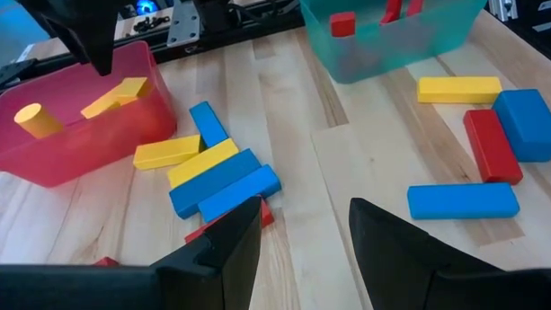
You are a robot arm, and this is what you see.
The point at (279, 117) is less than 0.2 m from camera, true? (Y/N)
N.

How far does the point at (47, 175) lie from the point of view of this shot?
Estimated at 32.3 cm.

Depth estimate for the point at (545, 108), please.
The point at (545, 108) sits about 24.1 cm away.

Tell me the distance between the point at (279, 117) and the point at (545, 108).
Approximately 24.4 cm.

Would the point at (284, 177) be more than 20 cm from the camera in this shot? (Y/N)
Y.

